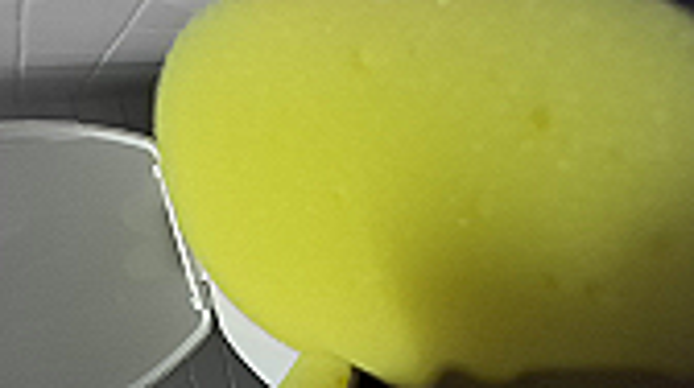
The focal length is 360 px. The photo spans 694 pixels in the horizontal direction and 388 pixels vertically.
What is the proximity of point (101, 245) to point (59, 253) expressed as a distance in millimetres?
47

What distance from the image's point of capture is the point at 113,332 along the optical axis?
47.9cm

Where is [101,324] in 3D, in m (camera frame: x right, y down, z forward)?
(-0.314, 0.169, 0.478)

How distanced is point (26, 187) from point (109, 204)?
0.09 metres

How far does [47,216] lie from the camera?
0.46 m

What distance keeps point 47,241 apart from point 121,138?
0.16 meters

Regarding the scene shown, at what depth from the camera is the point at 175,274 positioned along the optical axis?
1.708 feet

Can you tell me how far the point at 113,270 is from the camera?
492 millimetres

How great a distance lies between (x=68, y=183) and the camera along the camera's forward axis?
18.51 inches

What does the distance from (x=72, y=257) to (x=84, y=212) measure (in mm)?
62

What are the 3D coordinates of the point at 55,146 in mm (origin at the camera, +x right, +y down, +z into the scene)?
(-353, -64, 450)

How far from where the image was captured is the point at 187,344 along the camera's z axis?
1.588ft

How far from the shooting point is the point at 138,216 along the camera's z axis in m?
0.51

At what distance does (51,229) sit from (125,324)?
0.517ft

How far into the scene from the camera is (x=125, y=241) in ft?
1.65

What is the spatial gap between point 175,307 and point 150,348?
0.06 m

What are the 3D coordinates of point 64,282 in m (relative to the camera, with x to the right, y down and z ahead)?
(-0.359, 0.112, 0.470)

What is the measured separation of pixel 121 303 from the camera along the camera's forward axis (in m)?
0.49
